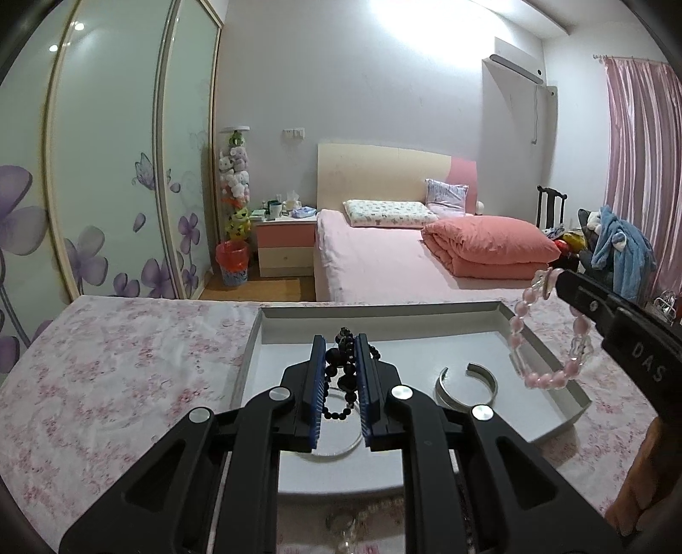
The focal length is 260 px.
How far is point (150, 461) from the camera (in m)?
0.042
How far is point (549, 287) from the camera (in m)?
0.127
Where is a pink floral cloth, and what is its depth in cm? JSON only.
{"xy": [126, 354], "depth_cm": 23.3}
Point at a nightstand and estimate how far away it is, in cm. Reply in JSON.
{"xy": [285, 239], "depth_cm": 190.9}
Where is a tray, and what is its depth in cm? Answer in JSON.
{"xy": [422, 339], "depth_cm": 30.3}
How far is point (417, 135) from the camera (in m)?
1.990
